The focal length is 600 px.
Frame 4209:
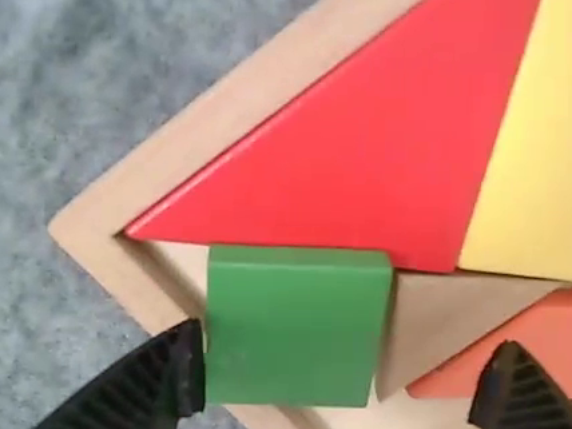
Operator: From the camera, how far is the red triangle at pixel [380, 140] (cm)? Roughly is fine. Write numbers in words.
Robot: Twelve centimetres
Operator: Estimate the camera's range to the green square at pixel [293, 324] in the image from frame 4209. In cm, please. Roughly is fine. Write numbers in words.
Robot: Twelve centimetres
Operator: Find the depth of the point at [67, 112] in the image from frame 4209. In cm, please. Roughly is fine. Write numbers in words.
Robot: Twelve centimetres
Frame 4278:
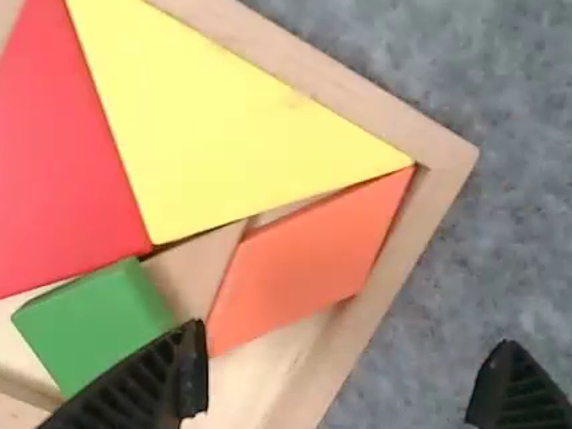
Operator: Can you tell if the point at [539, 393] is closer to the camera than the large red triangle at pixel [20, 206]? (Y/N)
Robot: Y
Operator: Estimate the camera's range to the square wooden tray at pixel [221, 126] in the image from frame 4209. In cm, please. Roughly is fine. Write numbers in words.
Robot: Eleven centimetres
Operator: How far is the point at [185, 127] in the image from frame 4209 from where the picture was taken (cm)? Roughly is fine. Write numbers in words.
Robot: Eleven centimetres
